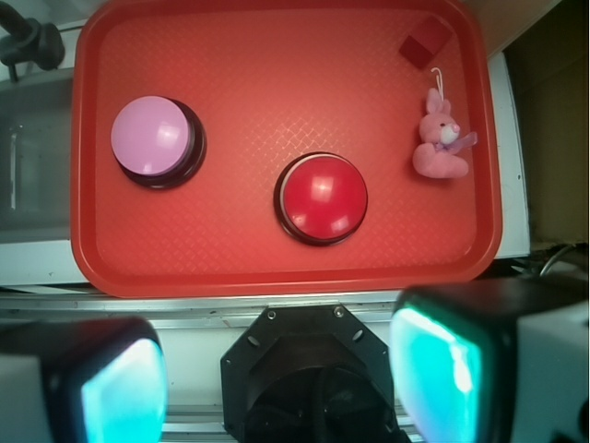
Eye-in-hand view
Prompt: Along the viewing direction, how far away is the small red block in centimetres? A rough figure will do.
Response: 28 cm

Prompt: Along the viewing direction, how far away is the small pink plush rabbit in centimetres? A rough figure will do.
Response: 27 cm

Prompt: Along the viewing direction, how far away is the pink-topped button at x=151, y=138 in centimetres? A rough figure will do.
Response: 26 cm

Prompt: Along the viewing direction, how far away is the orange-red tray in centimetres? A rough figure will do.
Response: 30 cm

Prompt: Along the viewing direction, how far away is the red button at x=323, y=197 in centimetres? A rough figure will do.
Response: 27 cm

